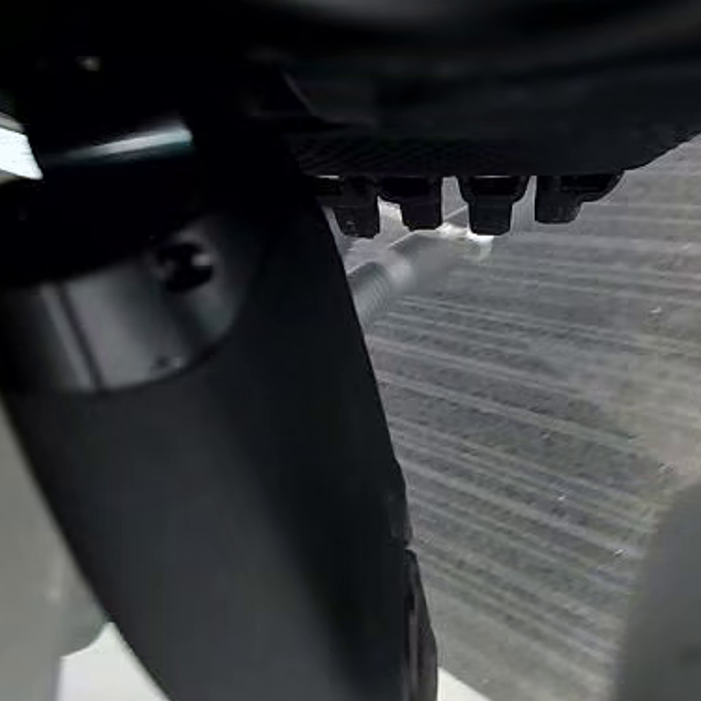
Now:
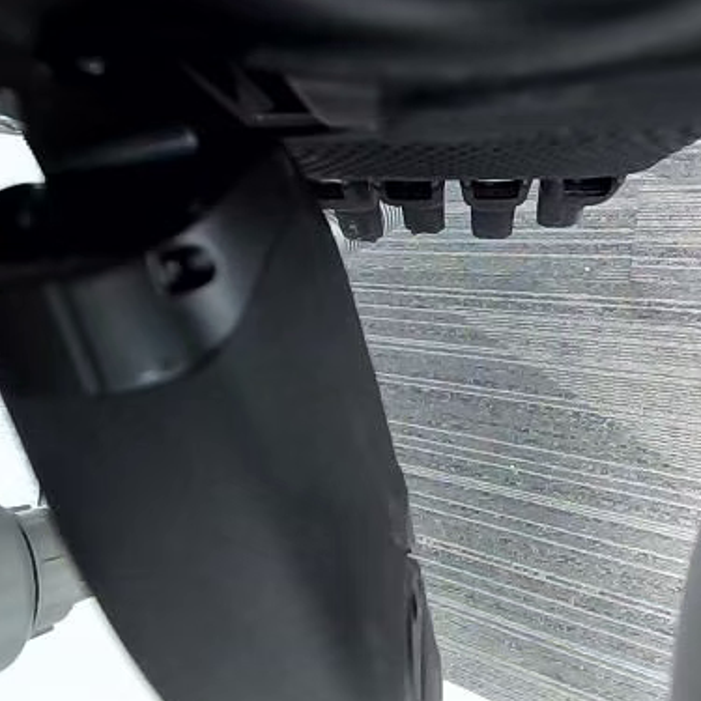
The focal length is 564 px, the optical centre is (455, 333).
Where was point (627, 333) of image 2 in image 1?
[694, 381]
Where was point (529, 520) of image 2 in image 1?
[576, 554]
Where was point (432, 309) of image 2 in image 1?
[497, 333]
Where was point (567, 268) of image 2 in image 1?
[637, 308]
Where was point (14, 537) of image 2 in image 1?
hidden
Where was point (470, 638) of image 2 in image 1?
[505, 660]
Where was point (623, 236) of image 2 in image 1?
[698, 282]
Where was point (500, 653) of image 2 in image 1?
[534, 679]
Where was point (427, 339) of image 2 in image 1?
[489, 362]
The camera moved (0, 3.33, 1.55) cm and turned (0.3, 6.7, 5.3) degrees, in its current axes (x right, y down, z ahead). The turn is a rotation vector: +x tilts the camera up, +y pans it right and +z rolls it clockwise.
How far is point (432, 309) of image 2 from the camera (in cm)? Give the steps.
Match in image 1: (497, 333)
Lens distortion: small
Without the rotation = (497, 333) rotated by (-0.3, -6.7, -5.3) degrees = (431, 335)
Shift in y = 335 - 309 = 26 px
Pixels from centre = 335 - 333 = 2 px
Depth = (focal length * move down - pixels from centre * move ahead) / shift = (564 * 3.33 - 2 * 1.55) / 26 = (1878.12 - 3.1) / 26 = 1875.02 / 26 = 72.1 cm
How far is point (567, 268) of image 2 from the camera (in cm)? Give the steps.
Match in image 1: (637, 308)
Lens distortion: small
Without the rotation = (637, 308) rotated by (-0.3, -6.7, -5.3) degrees = (564, 298)
Shift in y = 298 - 268 = 30 px
Pixels from centre = 298 - 333 = -35 px
Depth = (focal length * move down - pixels from centre * move ahead) / shift = (564 * 3.33 - (-35) * 1.55) / 30 = (1878.12 - (-54.25)) / 30 = 1932.37 / 30 = 64.4 cm
